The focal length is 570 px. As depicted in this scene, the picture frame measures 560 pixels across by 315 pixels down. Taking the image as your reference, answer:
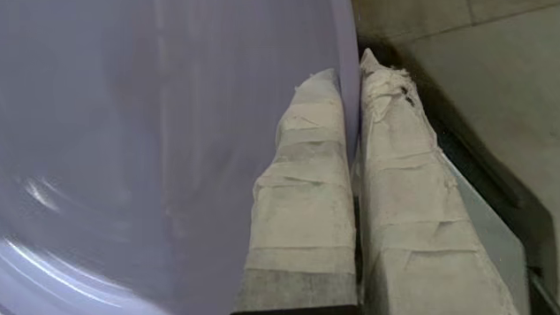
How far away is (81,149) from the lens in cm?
20.4

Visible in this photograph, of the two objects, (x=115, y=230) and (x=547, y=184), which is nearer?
(x=115, y=230)

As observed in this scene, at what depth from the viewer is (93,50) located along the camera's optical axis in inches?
7.33

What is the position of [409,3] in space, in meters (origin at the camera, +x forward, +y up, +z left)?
(0.689, 0.189, -0.160)

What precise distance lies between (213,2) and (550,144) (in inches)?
23.70

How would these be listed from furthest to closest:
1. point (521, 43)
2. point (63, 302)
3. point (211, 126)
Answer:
point (521, 43) > point (63, 302) > point (211, 126)

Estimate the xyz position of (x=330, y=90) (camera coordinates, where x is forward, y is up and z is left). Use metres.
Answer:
(0.123, 0.014, -0.011)

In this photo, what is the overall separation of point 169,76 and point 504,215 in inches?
14.73

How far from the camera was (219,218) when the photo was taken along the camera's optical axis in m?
0.185

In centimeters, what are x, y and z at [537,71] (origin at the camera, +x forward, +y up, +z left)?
(63.7, 9.8, -29.5)

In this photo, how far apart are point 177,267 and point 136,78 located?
0.212ft

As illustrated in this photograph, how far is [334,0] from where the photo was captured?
0.119m

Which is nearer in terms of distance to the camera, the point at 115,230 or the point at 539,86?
the point at 115,230

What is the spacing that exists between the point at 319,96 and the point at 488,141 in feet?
2.059

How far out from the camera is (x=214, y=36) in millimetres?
162

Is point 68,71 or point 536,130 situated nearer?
point 68,71

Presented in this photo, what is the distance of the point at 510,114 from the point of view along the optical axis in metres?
0.670

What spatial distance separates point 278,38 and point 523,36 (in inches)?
22.29

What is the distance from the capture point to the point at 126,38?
7.04 inches

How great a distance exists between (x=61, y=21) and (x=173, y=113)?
49 millimetres

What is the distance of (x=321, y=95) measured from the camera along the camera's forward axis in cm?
12.1

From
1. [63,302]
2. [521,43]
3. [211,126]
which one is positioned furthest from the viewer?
[521,43]

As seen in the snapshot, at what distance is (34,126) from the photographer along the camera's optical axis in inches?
8.17
